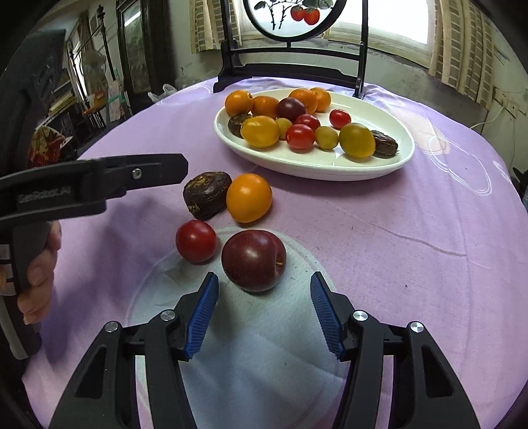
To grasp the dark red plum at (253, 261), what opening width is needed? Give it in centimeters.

I'd put it at 4 centimeters.

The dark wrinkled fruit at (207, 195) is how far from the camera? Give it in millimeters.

I'd estimate 157 millimeters.

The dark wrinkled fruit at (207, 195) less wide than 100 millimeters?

yes

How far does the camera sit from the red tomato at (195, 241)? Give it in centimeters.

Close to 13 centimeters.

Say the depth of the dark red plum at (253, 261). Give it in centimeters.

I'd estimate 11 centimeters.

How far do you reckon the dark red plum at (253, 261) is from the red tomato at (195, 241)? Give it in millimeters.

Estimated: 44 millimeters.

